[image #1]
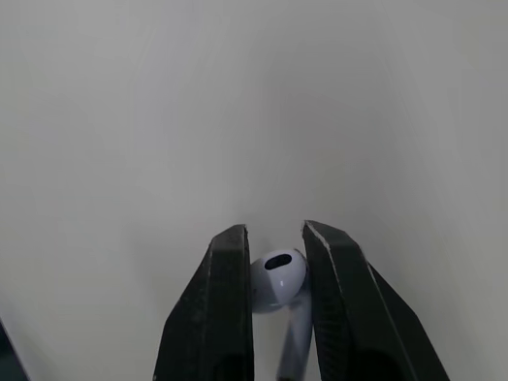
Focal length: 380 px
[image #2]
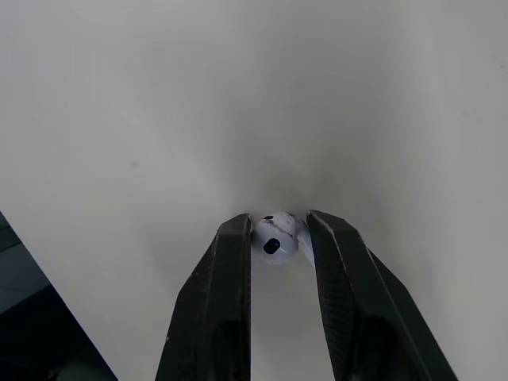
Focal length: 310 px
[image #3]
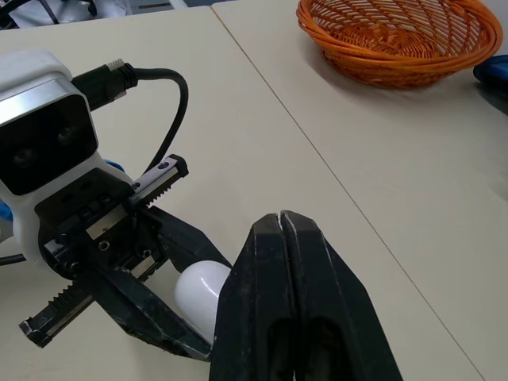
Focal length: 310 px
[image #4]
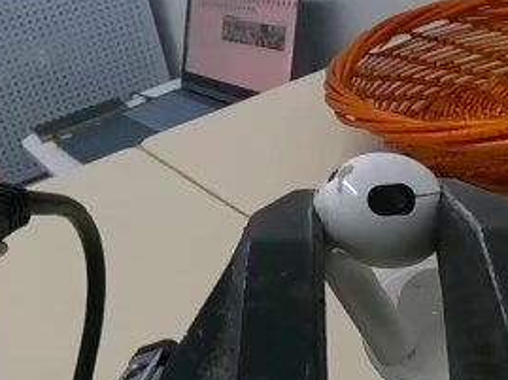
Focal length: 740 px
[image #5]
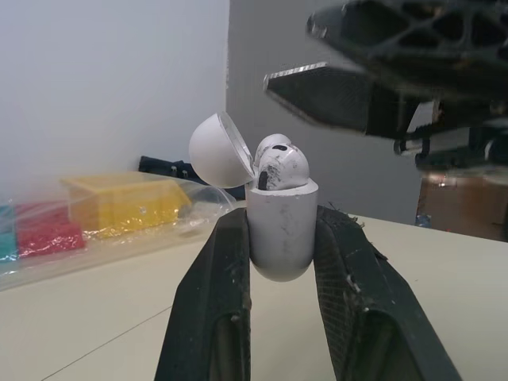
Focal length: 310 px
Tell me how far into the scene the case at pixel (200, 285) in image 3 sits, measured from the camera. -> I'd estimate 4.3 in.
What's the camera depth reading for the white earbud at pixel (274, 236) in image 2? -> Approximately 3.8 in.
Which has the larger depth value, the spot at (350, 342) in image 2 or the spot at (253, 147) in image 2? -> the spot at (253, 147) in image 2
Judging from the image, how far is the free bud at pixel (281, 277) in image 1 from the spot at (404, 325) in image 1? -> The distance is about 1.1 in.
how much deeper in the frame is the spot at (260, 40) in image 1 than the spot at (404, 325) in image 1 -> That's about 2.1 in.
